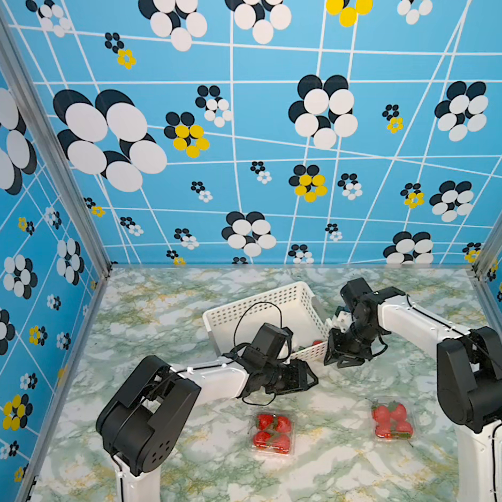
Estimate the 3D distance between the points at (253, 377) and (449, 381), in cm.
32.6
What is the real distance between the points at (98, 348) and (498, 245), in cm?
117.1
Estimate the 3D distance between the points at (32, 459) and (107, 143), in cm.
76.6
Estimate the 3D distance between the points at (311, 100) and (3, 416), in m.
0.951
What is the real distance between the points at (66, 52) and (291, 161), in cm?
53.8
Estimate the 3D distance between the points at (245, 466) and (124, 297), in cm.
60.9
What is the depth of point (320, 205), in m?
1.108
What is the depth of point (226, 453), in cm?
87.0
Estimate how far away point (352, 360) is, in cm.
90.1
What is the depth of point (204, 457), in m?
0.867
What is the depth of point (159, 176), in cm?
102.3
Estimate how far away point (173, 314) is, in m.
1.123
